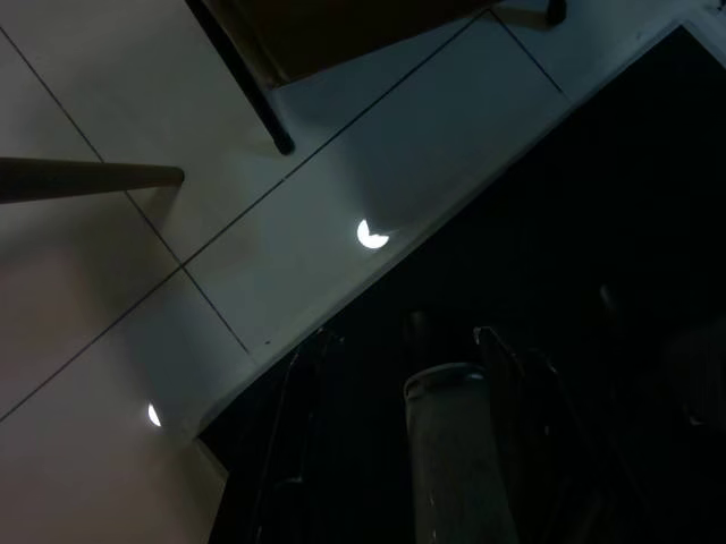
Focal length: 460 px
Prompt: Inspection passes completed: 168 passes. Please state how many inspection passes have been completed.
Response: A total of 168 inspection passes have been completed.

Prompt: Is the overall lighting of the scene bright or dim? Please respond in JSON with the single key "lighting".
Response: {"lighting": "dim"}

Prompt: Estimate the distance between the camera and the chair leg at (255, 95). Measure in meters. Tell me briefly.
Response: It's 0.602 meters away.

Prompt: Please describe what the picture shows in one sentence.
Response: The picture shows a dimly lit, pale tiled floor with furniture legs standing on it, two small bright patches of light, and a large dark area in which parts of some equipment are faintly visible.

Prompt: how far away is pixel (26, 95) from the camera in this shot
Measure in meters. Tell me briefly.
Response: I'd say 0.729 meters.

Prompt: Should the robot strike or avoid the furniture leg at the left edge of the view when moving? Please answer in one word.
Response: Avoid

